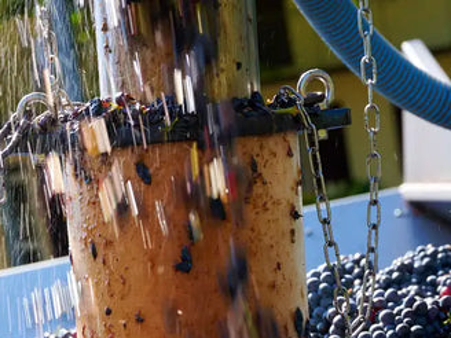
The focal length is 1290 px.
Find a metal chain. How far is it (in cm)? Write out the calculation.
Location: (322, 190)
Edges: (305, 74), (347, 327)
Apparent size = √((347 - 305)² + (327 - 74)²) = 256 px
Real size ≈ 32.8 cm
Distance from the camera = focal length × real size / apparent size = 1290 × 32.8 / 256 = 165.3 cm
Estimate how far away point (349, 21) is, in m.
1.66
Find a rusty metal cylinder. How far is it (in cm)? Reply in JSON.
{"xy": [186, 286], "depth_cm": 145.4}
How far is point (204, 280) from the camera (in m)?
1.45
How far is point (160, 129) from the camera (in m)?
1.42
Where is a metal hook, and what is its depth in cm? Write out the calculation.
Location: (322, 80)
Edges: (301, 74), (333, 98)
Apparent size = √((333 - 301)² + (98 - 74)²) = 40 px
Real size ≈ 4.6 cm
Distance from the camera = focal length × real size / apparent size = 1290 × 4.6 / 40 = 148.3 cm
